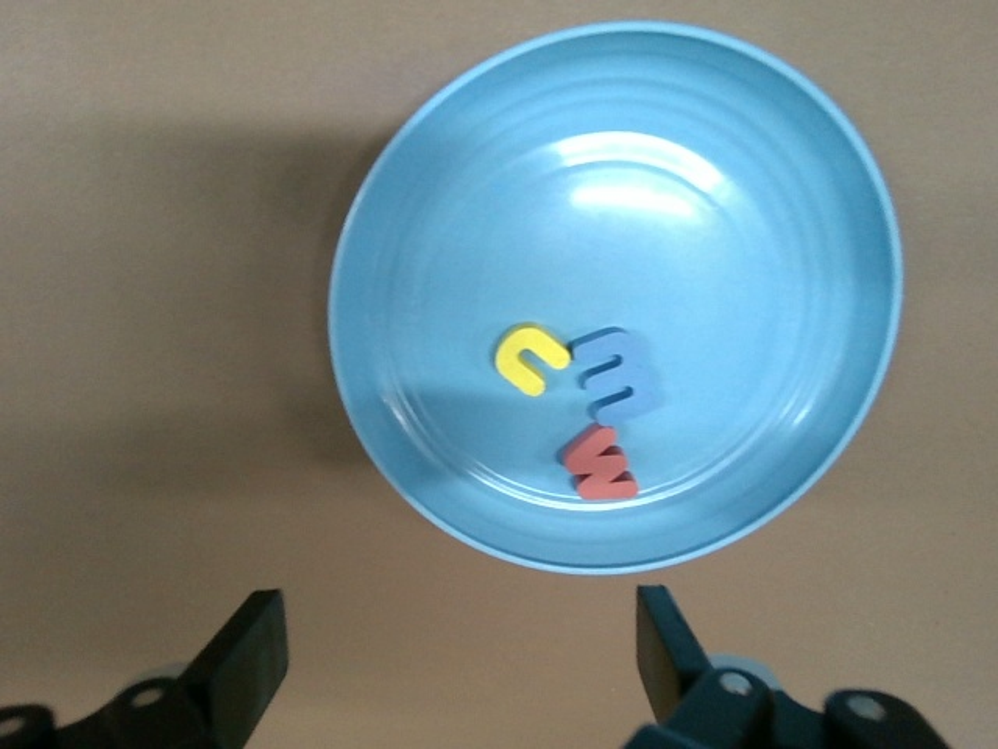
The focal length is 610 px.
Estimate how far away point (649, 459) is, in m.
0.246
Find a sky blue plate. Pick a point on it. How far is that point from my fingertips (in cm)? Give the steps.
Where the fingertips would meet: pixel (462, 596), depth ≈ 16.4 cm
Sky blue plate: pixel (649, 180), depth ≈ 20.9 cm
Forward = object depth − fingertip depth = 20.9 − 16.4 = 4.5 cm
Right of the fingertips ≈ 6.2 cm
Down from the fingertips ≈ -12.8 cm
Distance = √(forward² + right² + down²) = √(4.5² + 6.2² + (-12.8)²) = 14.9 cm
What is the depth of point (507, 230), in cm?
21.4
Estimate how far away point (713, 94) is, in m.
0.192
